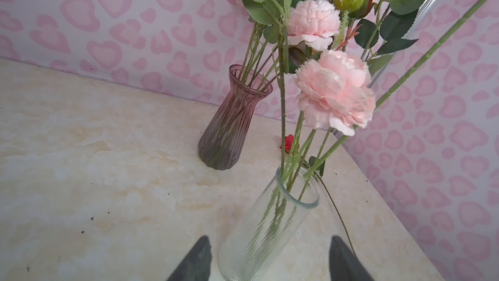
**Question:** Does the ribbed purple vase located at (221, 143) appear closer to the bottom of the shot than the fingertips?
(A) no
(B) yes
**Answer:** (A)

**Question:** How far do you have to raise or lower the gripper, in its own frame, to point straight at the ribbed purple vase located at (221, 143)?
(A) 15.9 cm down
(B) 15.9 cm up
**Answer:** (A)

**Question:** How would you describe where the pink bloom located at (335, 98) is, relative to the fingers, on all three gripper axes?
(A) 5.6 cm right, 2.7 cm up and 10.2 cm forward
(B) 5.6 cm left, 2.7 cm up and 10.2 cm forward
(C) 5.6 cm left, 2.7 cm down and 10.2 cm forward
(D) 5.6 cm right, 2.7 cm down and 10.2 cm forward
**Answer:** (A)

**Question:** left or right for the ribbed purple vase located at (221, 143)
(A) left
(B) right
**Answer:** (A)

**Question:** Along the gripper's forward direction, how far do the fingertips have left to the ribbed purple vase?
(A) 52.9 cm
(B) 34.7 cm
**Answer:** (B)

